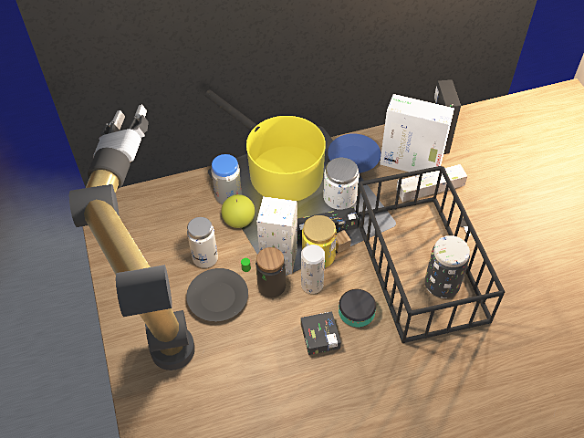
**Estimate the distance from the camera to the box at (414, 134). No need to be exact.**
about 1.8 metres

**Estimate the distance from the camera to the can at (312, 268). No need to be exact.**
about 1.6 metres

**What's the camera depth reading for the jar at (340, 183)? No need to be exact.**
about 1.8 metres

**Report the depth value at the spot at (263, 232). No need to be exact.**
about 1.6 metres

**i need the depth for the spot at (330, 19)
No need to be exact.**
about 2.1 metres

